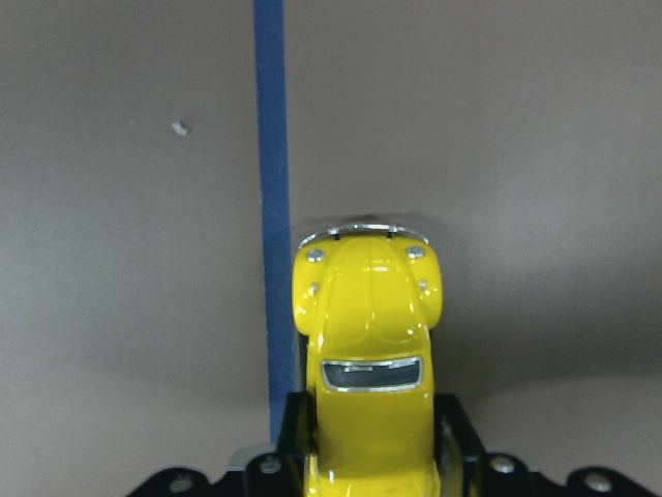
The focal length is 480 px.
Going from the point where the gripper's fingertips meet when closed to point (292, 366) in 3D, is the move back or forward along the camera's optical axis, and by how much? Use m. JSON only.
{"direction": "forward", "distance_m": 0.021}

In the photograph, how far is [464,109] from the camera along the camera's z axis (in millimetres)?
168

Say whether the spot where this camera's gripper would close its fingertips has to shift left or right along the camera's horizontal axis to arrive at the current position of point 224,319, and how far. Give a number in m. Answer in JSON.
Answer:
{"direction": "left", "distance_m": 0.053}

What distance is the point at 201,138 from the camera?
0.169 m

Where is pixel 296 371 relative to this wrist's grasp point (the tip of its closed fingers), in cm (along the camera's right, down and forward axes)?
(-2.7, -1.2, 2.1)

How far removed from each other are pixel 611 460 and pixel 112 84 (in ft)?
0.769

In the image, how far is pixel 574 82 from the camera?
0.167 meters

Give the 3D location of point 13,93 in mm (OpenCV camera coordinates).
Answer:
(-113, -54, 167)

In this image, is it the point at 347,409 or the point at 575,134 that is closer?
the point at 347,409

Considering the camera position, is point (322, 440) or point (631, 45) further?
point (631, 45)

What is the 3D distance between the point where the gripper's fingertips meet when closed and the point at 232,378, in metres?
0.056

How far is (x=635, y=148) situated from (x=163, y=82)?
0.553 feet

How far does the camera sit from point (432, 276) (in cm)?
14.9

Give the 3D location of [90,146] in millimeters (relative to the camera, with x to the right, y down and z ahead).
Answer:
(-87, -36, 170)

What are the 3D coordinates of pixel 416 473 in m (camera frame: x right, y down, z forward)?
(0.023, 0.066, 0.139)

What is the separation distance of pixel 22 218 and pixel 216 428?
0.346 ft

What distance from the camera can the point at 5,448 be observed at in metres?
0.185

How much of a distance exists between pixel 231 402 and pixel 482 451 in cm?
10.1

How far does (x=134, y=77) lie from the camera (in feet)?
0.545

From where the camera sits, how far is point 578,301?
0.178m

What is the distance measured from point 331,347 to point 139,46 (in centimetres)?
12.2

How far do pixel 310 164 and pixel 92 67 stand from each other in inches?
3.25

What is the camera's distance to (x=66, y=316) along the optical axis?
0.584 ft

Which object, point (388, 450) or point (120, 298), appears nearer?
point (388, 450)

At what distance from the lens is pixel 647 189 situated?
0.566 feet
